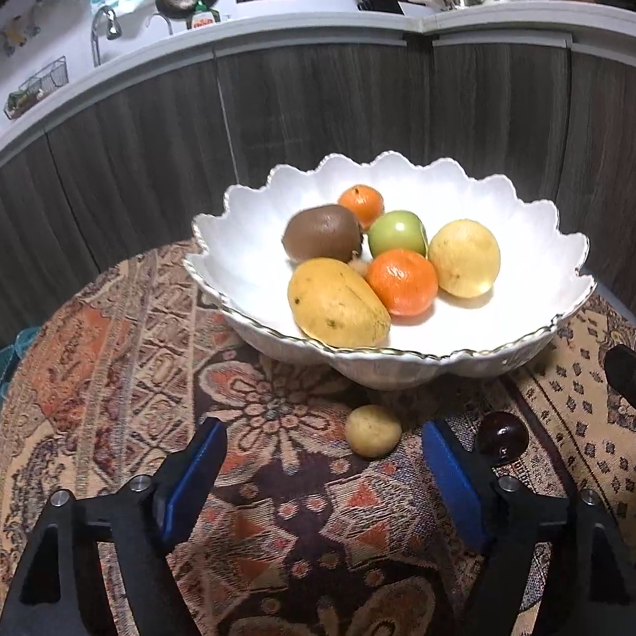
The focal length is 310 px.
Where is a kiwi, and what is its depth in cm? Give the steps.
Pixel: (329, 230)
Edge pixels: (284, 233), (362, 232)
Span in pixels = sqrt((362 - 284)**2 + (233 - 232)**2) = 78 px
True span ~ 5.7 cm
Distance = focal length * true span / span in pixels = 310 * 5.7 / 78 = 22.7 cm
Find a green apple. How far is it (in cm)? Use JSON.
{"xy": [399, 230], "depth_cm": 20.4}
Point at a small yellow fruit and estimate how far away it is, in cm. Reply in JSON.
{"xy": [463, 253], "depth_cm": 17.6}
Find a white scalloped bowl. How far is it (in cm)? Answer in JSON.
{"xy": [485, 337], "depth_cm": 18.2}
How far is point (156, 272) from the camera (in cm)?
28.5
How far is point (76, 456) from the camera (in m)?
0.14
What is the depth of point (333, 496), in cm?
13.2
